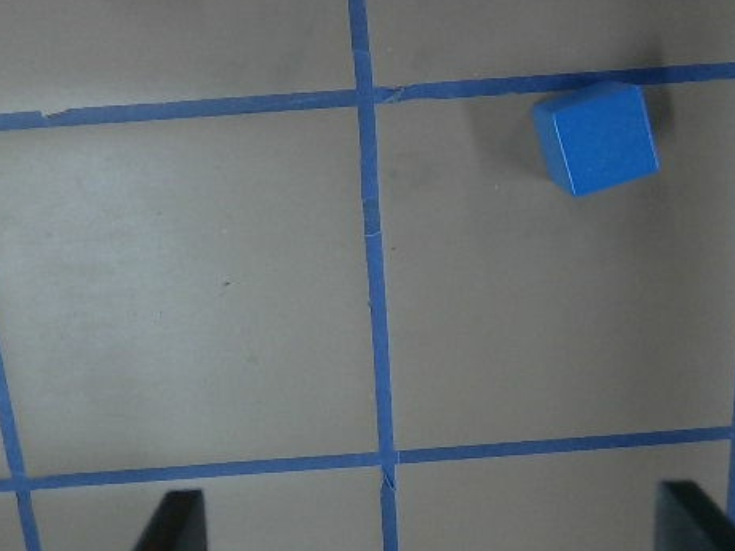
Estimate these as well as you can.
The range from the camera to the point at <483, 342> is 482 mm.
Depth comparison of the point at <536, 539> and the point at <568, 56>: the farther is the point at <536, 539>.
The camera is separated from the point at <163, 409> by 491 mm.
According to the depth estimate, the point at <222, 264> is 462 mm from the camera.
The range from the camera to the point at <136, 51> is 423 mm.
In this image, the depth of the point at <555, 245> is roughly 463 mm.
